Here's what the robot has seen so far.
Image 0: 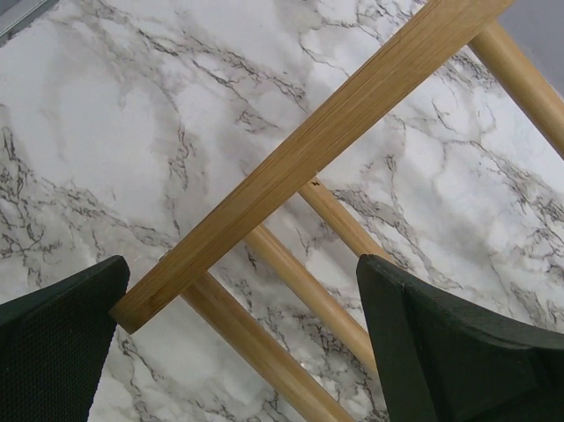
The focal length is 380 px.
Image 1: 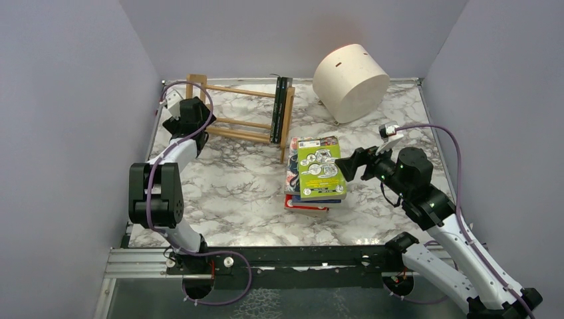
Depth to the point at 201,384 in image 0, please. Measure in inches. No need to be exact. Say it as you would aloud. nine inches
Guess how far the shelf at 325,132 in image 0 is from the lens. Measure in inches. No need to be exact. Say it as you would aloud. four inches
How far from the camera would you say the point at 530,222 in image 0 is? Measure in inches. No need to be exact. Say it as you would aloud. fourteen inches
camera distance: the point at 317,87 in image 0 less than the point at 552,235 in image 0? yes
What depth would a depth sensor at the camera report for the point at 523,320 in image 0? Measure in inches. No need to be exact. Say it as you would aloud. thirteen inches
